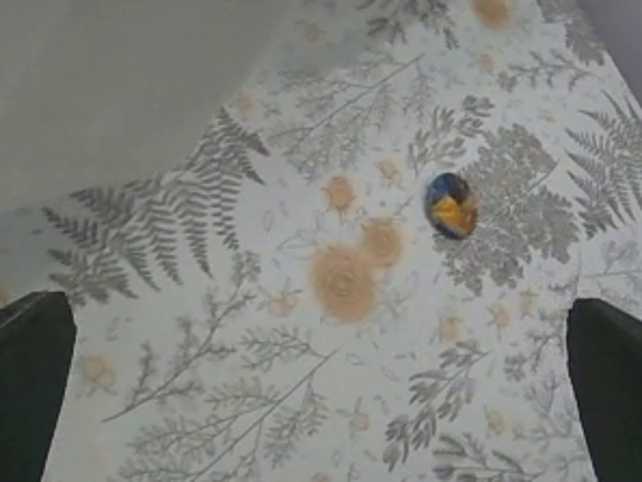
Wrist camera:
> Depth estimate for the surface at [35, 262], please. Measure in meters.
0.391 meters
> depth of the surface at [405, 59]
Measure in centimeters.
57.2 centimeters
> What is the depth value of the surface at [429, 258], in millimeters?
527 millimeters
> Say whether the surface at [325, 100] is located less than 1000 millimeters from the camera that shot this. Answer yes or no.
yes
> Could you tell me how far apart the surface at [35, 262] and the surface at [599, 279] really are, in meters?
0.399 meters
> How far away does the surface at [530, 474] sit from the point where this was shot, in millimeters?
518 millimeters
